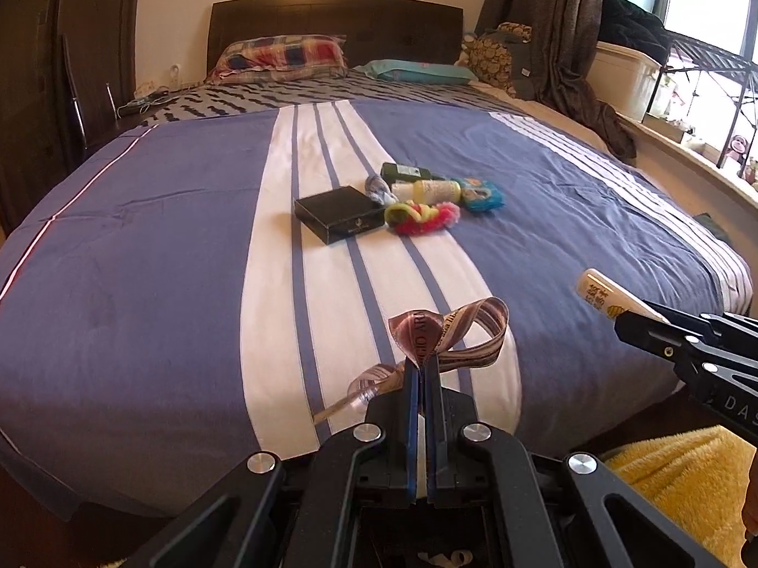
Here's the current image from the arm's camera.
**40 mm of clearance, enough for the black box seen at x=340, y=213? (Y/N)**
N

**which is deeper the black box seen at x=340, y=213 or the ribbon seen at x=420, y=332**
the black box

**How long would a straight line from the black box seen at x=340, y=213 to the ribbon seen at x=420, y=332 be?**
about 23.1 cm

